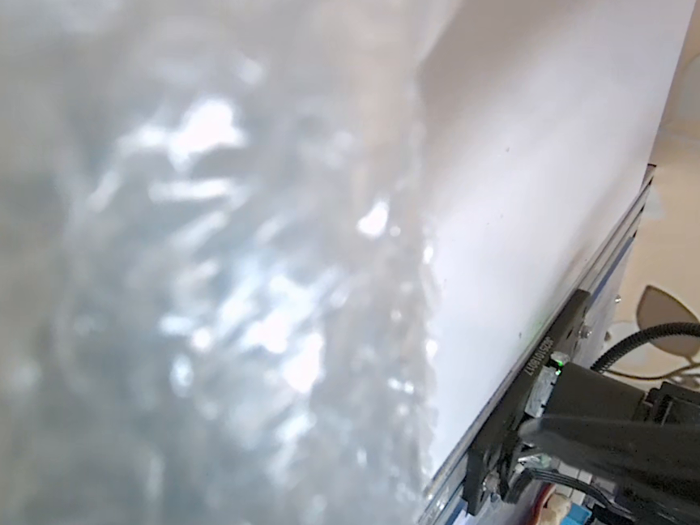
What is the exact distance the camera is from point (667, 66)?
0.495 m

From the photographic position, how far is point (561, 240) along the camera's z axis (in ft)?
1.288

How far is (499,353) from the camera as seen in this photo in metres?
0.354

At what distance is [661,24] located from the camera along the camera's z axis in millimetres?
428

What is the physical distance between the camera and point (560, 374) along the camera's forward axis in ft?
1.469

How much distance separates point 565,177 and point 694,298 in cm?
42.4

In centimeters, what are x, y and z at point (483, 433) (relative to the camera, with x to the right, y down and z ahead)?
(8.0, 10.4, 38.2)

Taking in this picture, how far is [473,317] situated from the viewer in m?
0.287

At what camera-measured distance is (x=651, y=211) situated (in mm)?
673

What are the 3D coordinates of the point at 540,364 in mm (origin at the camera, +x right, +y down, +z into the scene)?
(129, 69, 435)

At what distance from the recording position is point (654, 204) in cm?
66.8

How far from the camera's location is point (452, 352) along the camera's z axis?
276mm

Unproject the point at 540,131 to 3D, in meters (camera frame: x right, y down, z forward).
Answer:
(0.083, -0.056, 0.280)
